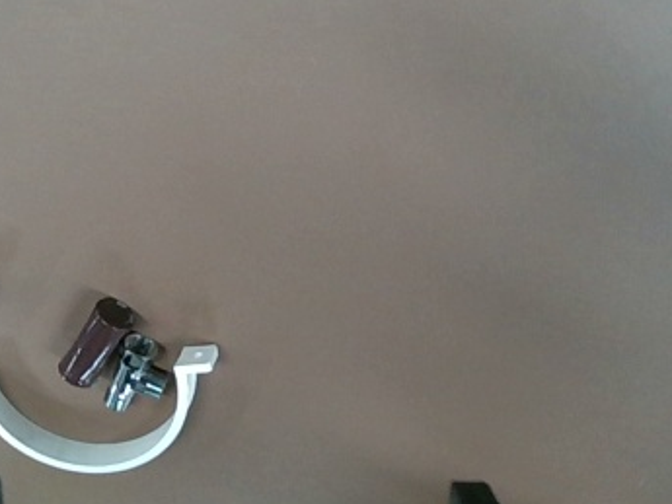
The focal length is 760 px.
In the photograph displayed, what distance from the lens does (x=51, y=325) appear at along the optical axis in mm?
517

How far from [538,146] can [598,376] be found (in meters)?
0.173

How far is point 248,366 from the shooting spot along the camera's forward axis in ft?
1.735

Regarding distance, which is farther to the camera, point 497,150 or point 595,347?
point 595,347

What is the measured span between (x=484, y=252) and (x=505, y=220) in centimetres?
2.4

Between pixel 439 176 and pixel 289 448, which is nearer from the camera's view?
pixel 439 176

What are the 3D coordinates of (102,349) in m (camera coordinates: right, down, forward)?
(-0.157, 0.065, 0.495)

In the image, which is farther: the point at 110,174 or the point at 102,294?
the point at 102,294

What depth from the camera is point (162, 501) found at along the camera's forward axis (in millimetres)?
586

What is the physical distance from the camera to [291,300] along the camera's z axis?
50.5cm

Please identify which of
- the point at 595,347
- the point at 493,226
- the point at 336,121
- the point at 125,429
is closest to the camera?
the point at 336,121

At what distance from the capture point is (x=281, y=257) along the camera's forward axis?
49.1 cm

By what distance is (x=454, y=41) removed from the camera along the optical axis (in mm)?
430

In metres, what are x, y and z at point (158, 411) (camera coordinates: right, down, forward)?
(-0.130, 0.117, 0.546)

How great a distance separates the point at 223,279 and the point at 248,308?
2.7 centimetres

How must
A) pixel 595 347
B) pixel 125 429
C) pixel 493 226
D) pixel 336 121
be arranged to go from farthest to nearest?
pixel 125 429
pixel 595 347
pixel 493 226
pixel 336 121

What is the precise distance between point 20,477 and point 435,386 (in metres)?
0.332

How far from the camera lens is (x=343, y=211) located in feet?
1.564

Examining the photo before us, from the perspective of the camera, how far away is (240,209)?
477mm

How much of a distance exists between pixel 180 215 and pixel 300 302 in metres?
0.099

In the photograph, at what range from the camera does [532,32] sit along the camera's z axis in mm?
428

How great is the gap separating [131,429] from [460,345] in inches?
9.80

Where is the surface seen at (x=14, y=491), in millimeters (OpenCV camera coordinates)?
(-257, 192, 586)
